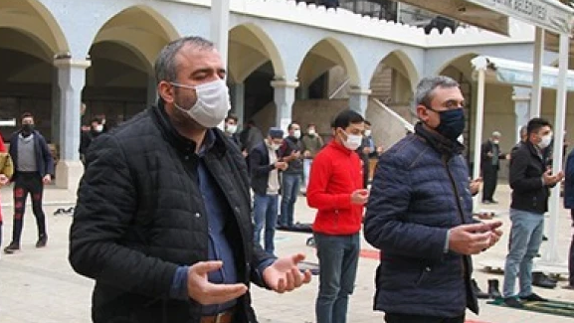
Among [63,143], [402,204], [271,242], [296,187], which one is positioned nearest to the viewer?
[402,204]

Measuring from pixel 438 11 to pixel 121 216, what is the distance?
666 centimetres

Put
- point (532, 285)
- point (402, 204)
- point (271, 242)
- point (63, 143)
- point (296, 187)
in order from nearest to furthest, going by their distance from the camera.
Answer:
1. point (402, 204)
2. point (532, 285)
3. point (271, 242)
4. point (296, 187)
5. point (63, 143)

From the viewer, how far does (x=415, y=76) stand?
2724 centimetres

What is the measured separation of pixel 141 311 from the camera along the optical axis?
2399 millimetres

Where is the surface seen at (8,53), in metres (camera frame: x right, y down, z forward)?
(-8.22, -3.22, 25.06)

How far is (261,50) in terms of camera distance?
2529cm

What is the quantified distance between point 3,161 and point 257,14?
641 inches

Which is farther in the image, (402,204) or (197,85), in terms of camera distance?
(402,204)

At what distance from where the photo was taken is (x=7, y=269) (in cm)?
928

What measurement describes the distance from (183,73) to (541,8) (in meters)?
6.71

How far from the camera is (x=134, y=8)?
19650mm

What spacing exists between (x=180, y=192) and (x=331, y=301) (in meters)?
3.75

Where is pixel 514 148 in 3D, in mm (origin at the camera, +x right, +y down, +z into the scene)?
(2220, -117, 8785)

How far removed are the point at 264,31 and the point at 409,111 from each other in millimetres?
9760

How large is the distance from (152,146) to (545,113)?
28929 millimetres

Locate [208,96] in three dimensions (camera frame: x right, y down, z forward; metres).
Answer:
(-0.23, -0.19, 2.49)

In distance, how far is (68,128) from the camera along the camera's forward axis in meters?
18.2

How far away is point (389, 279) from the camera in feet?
11.8

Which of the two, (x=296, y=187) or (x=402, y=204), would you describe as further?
(x=296, y=187)

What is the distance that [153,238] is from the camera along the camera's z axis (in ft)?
7.89

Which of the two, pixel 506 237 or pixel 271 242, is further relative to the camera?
pixel 506 237

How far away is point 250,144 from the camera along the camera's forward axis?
12.8 m
